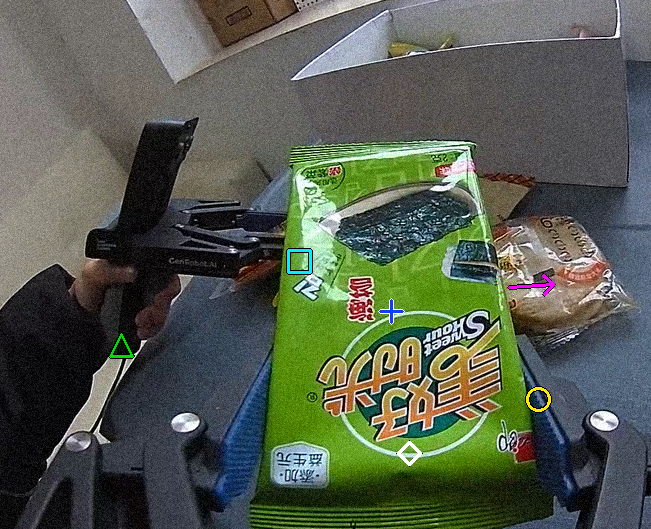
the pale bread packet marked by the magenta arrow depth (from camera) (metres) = 0.192
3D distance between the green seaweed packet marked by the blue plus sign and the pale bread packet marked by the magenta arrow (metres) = 0.137
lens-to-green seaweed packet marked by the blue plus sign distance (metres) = 0.107
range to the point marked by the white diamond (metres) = 0.083
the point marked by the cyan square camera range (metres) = 0.122
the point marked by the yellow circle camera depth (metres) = 0.080
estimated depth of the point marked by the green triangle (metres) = 0.320
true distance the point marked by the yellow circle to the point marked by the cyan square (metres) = 0.079
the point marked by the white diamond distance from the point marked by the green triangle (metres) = 0.315
